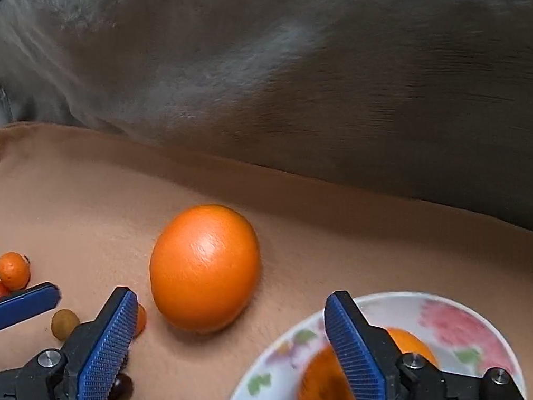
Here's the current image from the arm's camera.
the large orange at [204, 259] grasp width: 6.1 cm.
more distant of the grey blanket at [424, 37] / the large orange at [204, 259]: The large orange.
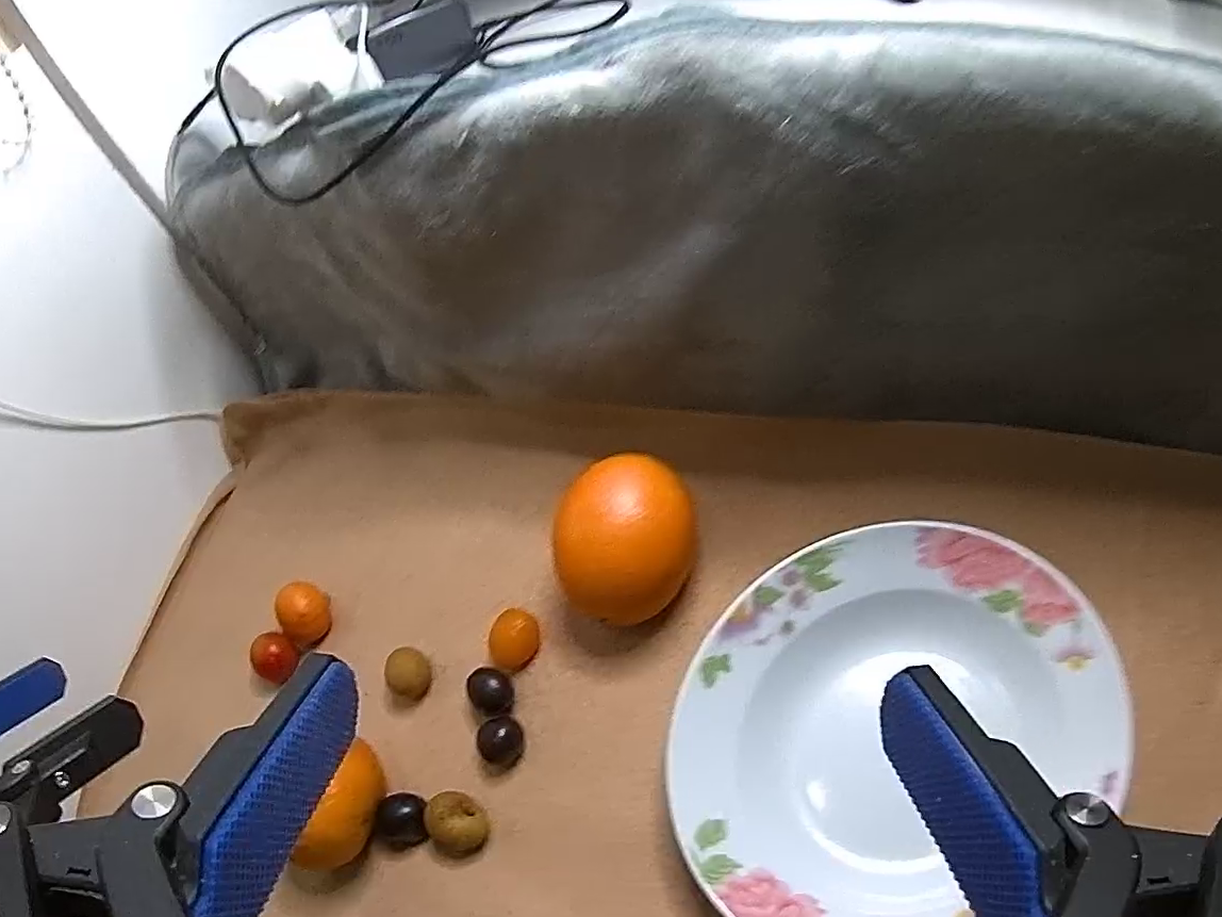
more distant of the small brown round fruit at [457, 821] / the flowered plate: The small brown round fruit.
